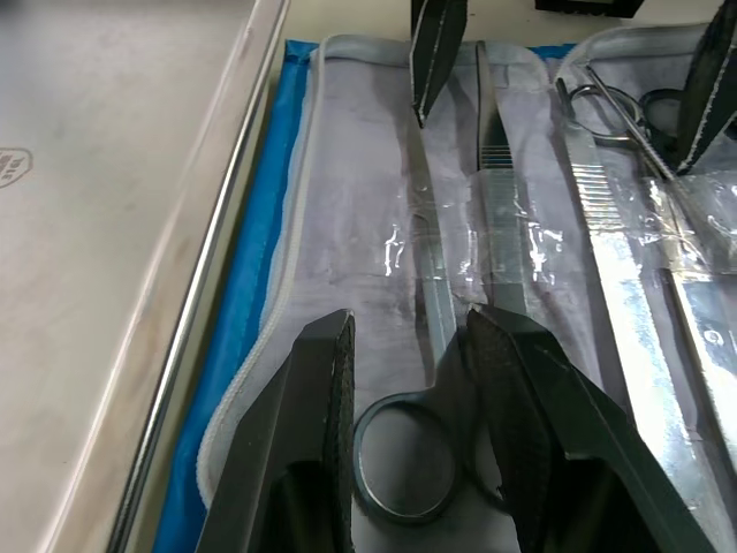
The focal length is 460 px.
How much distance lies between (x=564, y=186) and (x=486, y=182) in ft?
0.07

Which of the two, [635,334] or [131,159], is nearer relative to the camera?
[635,334]

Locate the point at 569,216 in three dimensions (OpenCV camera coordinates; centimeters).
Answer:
(5.4, -1.6, 12.0)

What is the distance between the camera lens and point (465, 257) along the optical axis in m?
0.12

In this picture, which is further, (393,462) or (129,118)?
(129,118)

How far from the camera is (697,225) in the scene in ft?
0.37

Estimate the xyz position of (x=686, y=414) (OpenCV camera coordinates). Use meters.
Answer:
(0.065, 0.028, 0.092)

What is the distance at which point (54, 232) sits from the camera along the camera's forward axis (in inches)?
4.86

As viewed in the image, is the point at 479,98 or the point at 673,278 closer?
the point at 673,278

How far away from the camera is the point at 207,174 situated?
0.11 metres

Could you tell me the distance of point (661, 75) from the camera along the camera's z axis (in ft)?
0.49

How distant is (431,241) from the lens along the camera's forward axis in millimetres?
117

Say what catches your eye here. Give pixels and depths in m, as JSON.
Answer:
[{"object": "blue surgical instrument pack", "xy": [248, 289], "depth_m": 0.106}, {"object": "scissors", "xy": [439, 309], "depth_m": 0.107}]

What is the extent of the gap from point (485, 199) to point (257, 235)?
61mm

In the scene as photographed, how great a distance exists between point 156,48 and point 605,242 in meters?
0.17

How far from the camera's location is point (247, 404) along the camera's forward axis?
0.293 feet

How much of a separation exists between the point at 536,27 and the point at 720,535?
172mm

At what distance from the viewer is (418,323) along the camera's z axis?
0.11 meters
